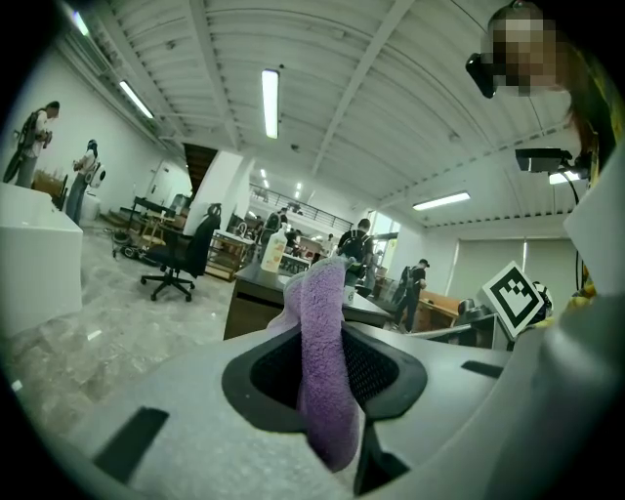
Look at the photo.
Of point <206, 150> and point <441, 201>, the camera is farther from point <206, 150>.
Of point <239, 138> and point <455, 233>, the camera is farther from point <455, 233>.
Of point <219, 255> and point <233, 291>, the camera is farther from point <219, 255>.
As far as I can tell, point <210, 241> is 1.38 meters from the camera.
The distance from point <239, 138> to point <206, 150> is 1.29 meters.
